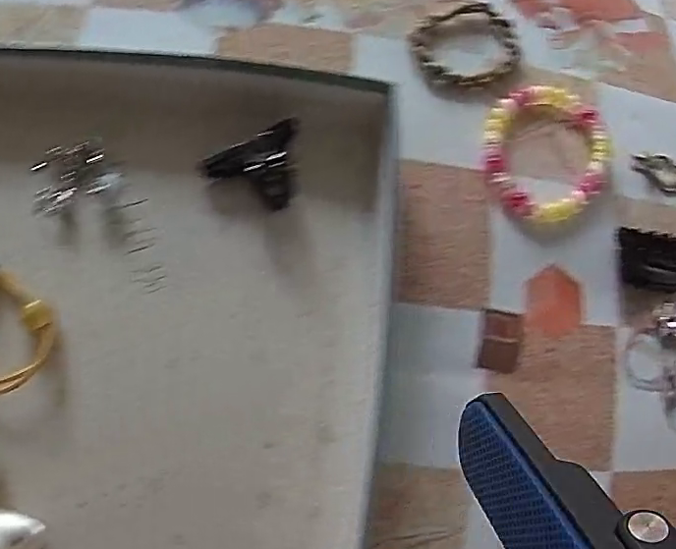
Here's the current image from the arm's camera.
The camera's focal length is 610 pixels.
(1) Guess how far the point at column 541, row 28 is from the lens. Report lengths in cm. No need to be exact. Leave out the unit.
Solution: 30
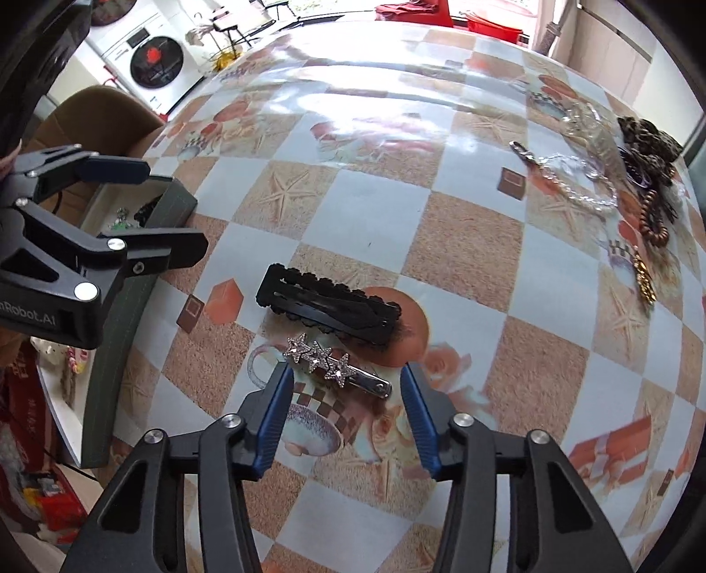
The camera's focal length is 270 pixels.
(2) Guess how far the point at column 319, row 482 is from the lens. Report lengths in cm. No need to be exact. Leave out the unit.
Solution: 13
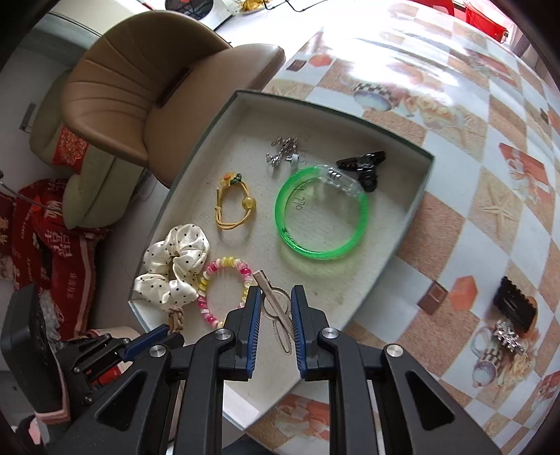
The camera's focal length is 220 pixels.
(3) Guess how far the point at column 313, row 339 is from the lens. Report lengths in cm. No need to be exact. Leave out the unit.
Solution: 7
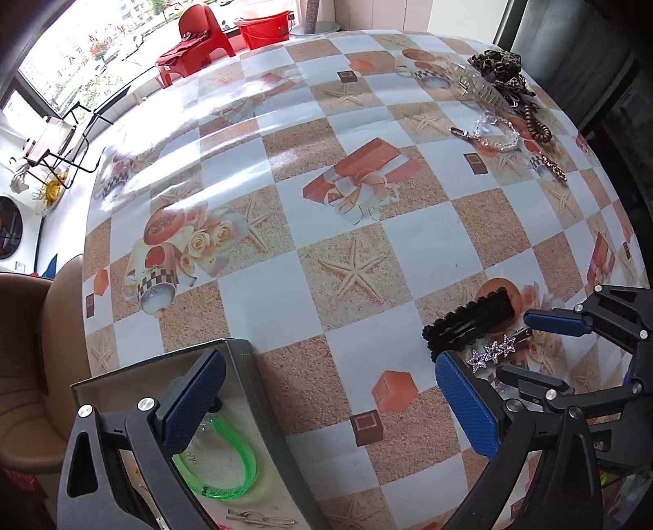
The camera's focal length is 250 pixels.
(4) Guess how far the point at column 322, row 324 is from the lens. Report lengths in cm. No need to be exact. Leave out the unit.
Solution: 17
